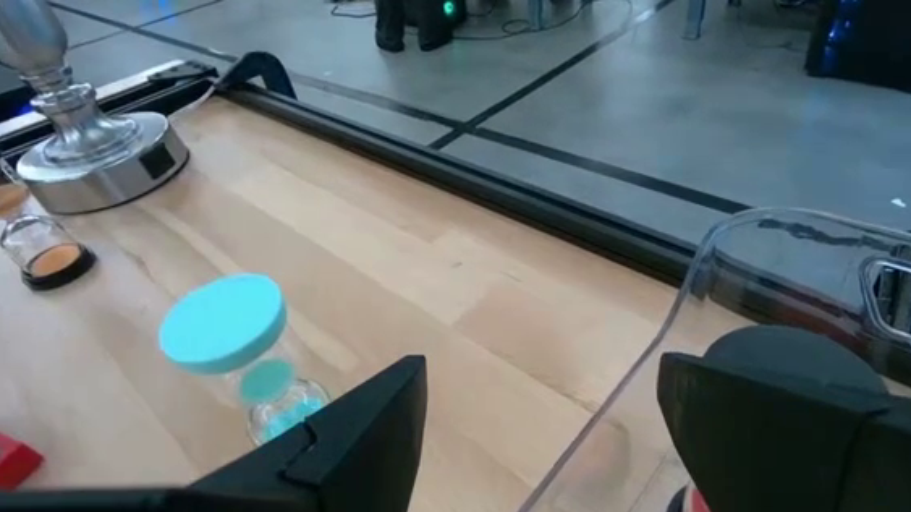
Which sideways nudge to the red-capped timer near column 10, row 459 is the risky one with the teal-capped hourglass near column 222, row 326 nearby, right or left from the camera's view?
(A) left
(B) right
(B)
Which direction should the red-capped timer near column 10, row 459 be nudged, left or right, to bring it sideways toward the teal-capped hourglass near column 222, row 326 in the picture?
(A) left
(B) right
(B)
